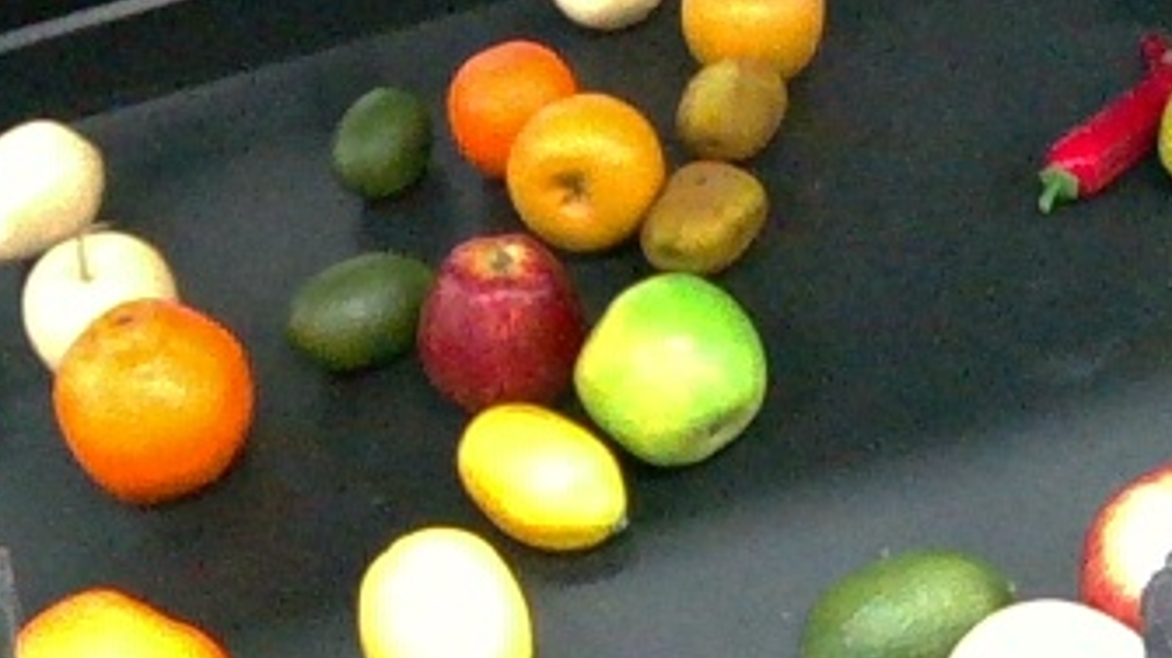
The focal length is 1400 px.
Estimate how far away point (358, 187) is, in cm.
85.0
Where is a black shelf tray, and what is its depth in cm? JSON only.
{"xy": [946, 379], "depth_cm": 64.8}
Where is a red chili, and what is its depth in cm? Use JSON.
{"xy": [1103, 124], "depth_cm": 72.2}
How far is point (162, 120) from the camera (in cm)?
98.6
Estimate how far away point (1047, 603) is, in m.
0.477
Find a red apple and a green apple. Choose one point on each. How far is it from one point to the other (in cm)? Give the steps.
Red apple: pixel (502, 316), depth ≈ 65.2 cm
Green apple: pixel (669, 365), depth ≈ 60.7 cm
Offset in the image plane ≈ 7.4 cm
Depth offset = 65.2 - 60.7 = 4.5 cm
Total distance = √(offset in the image plane² + depth offset²) = √(7.4² + 4.5²) = 8.7 cm
